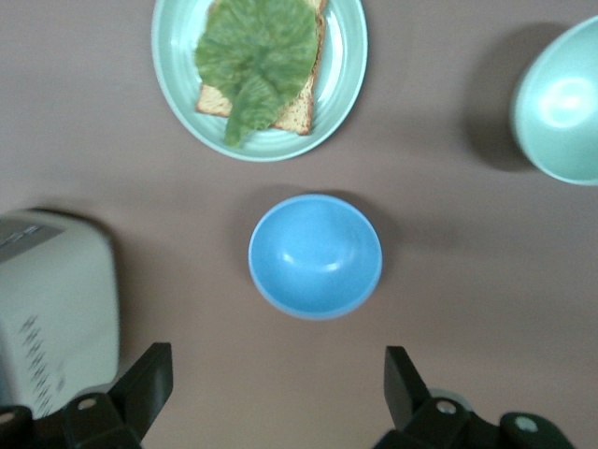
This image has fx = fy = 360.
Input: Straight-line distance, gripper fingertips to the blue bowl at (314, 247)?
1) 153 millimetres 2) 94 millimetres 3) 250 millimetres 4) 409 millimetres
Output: 3
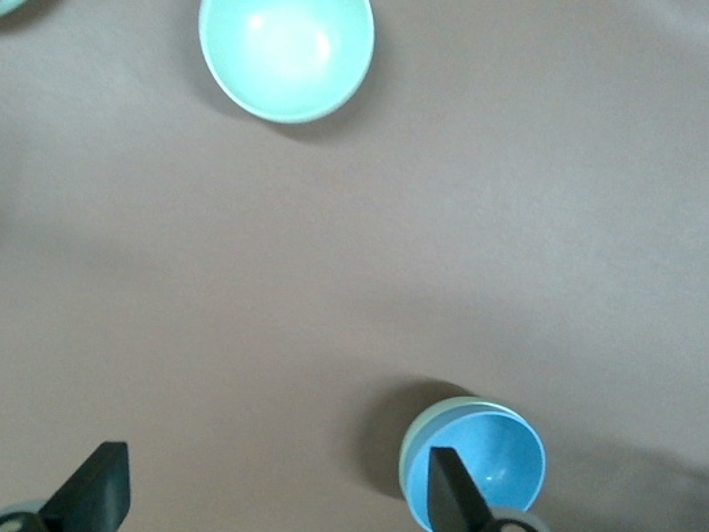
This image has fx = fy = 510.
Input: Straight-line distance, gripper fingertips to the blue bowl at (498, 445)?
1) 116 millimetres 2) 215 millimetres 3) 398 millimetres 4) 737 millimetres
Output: 3
